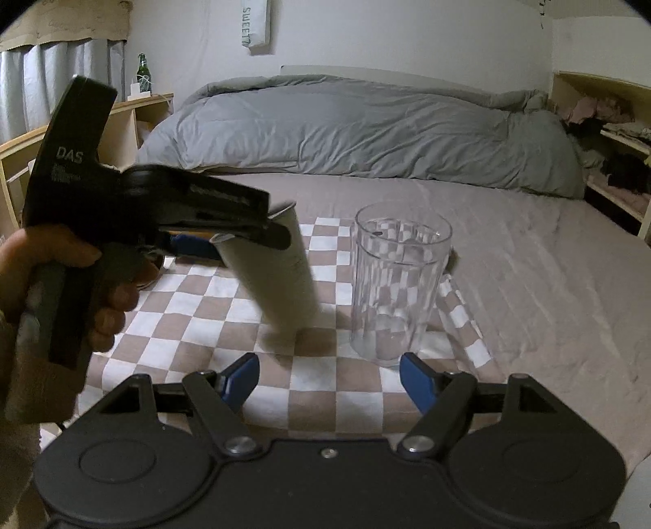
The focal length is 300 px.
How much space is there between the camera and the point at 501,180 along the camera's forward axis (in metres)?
0.97

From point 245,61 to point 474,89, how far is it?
1078mm

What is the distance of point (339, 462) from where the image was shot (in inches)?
2.06

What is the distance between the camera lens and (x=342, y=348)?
0.946 ft

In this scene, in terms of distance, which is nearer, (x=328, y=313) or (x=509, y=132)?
(x=328, y=313)

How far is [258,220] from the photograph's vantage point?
0.484ft

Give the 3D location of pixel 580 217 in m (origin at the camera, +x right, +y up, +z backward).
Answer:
(0.903, 0.239, -0.815)

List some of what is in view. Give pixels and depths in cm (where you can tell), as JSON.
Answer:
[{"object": "checkered cloth", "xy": [195, 309], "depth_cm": 32.1}, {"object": "clear glass tumbler", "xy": [397, 285]}, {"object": "grey duvet", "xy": [358, 130], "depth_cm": 97.6}]

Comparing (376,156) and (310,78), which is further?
(310,78)

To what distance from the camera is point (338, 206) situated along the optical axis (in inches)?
30.39

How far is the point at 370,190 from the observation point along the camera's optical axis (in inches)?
34.45

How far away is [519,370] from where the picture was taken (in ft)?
1.14

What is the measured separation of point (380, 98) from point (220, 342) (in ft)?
3.76

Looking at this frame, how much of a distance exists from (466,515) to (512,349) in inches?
16.76

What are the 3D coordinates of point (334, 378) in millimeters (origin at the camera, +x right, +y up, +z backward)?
(1, -84, -258)

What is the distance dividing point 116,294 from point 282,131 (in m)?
0.98

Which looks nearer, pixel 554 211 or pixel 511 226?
pixel 511 226

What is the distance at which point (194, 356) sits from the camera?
26.8cm
